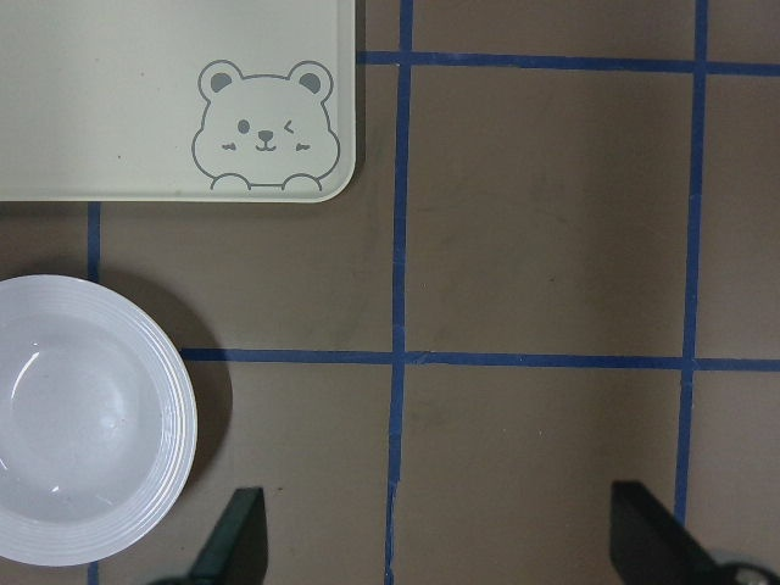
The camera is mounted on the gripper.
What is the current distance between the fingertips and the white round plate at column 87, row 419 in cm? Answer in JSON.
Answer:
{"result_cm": 38.4}
